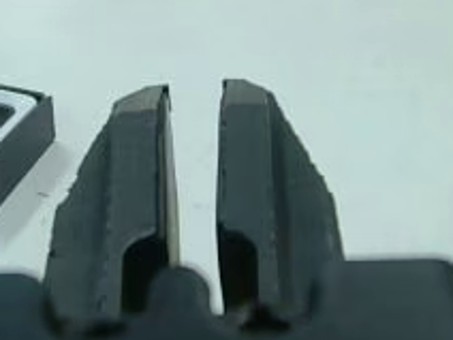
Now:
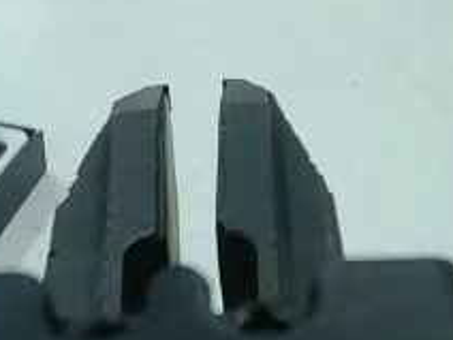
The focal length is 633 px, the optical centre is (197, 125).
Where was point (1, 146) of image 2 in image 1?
[8, 110]
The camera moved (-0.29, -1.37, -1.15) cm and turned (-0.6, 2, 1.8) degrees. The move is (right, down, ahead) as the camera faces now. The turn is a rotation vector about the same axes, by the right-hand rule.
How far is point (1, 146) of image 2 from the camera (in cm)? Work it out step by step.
Same point in image 1: (8, 110)
Lens distortion: small
Corrected for the turn = (8, 110) rotated by (0.6, -2, -1.8) degrees = (-17, 110)
Shift in y = 110 - 146 = -36 px
Pixels from centre = 110 - 125 = -15 px
Depth = (focal length * move down - pixels from centre * move ahead) / shift = (633 * (-1.37) - (-15) * (-1.15)) / (-36) = (-867.21 - 17.25) / (-36) = -884.46 / (-36) = 24.6 cm
